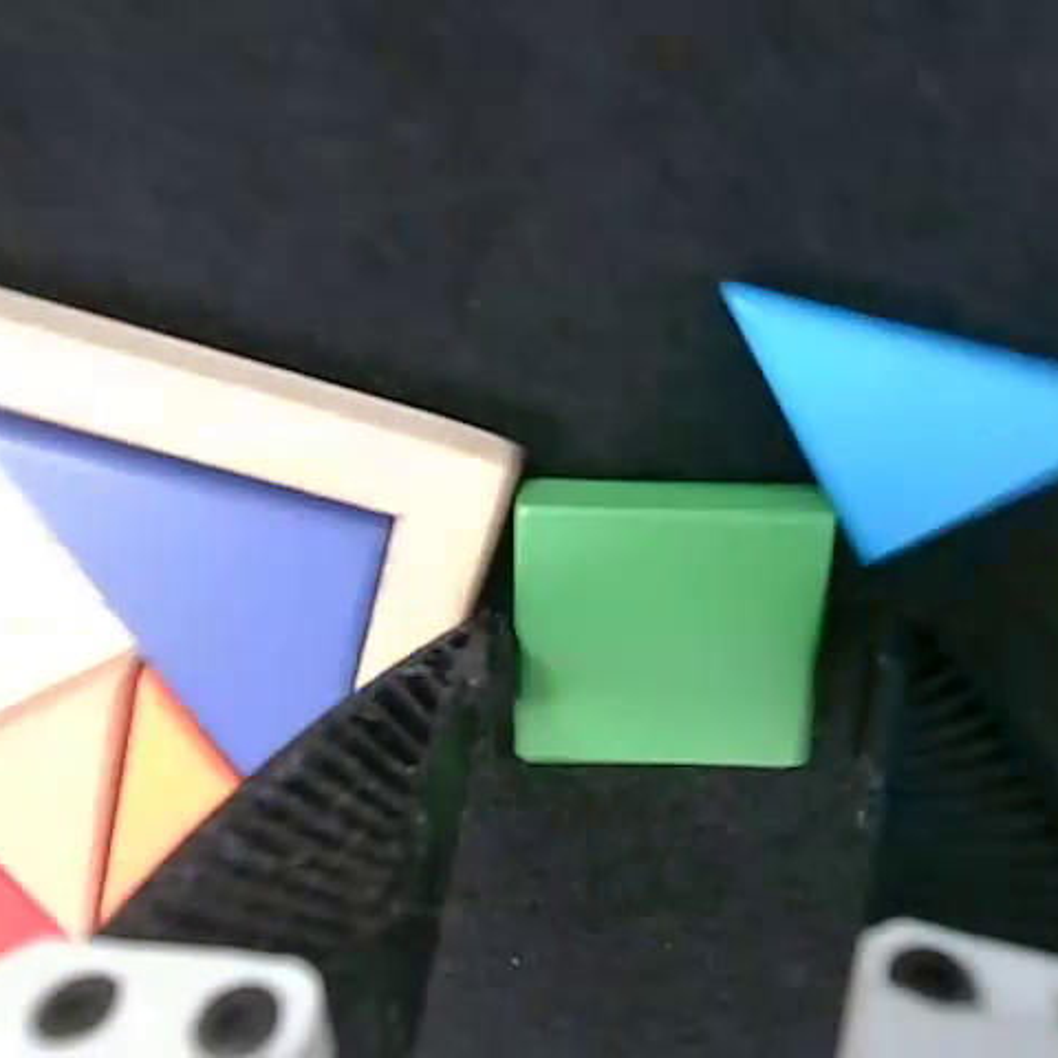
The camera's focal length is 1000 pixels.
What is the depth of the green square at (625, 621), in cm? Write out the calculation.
Actual size ~ 3.5 cm
Edge pixels: (516, 619), (820, 626)
Apparent size = sqrt((820 - 516)**2 + (626 - 619)**2) = 304 px
Distance from the camera = focal length * actual size / apparent size = 1000 * 3.5 / 304 = 11.5 cm
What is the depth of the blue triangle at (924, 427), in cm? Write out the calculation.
Actual size ~ 2.4 cm
Edge pixels: (893, 552), (947, 336)
Apparent size = sqrt((947 - 893)**2 + (552 - 336)**2) = 223 px
Distance from the camera = focal length * actual size / apparent size = 1000 * 2.4 / 223 = 10.8 cm
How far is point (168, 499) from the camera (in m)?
0.112
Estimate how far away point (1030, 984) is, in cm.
7.5
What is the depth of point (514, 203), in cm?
10.6
